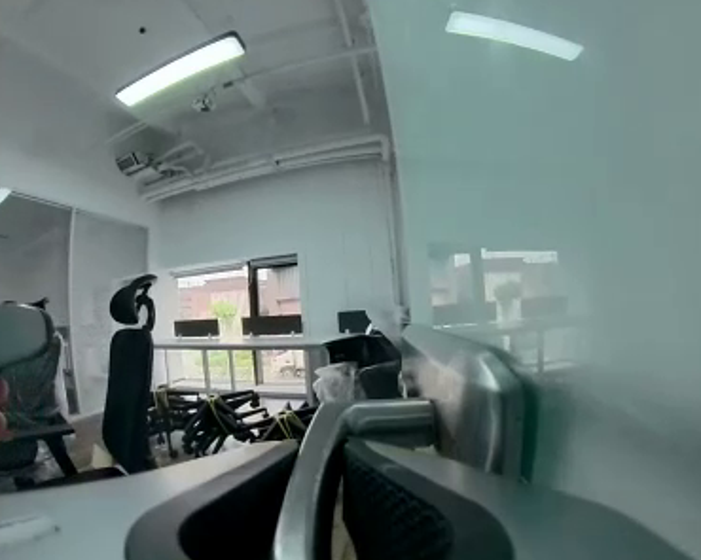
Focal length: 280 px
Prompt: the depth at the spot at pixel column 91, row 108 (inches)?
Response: roughly 98.2 inches

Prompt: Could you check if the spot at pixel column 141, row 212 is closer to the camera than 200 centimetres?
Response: no

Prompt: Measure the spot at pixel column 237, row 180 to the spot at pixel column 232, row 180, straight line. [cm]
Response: roughly 17.2 centimetres

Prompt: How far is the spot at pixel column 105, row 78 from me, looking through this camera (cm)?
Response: roughly 220.9 centimetres

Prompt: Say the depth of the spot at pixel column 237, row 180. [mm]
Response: roughly 3647 millimetres

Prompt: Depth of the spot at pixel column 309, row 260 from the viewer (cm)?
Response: roughly 345.2 centimetres

